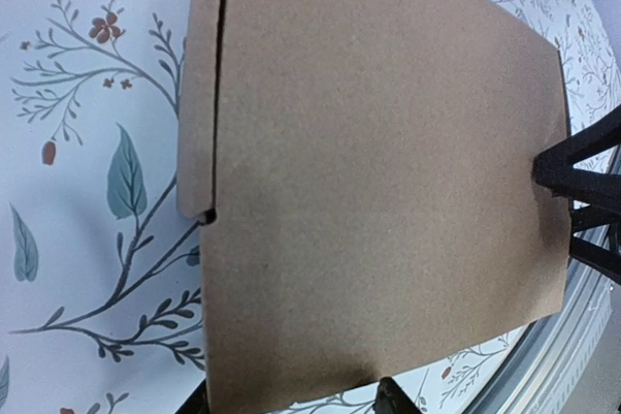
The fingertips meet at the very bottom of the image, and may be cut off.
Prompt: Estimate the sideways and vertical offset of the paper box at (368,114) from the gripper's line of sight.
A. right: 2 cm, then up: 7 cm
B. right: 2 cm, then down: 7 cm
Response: A.

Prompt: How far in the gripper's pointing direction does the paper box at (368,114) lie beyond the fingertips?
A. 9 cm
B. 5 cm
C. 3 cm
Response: C.

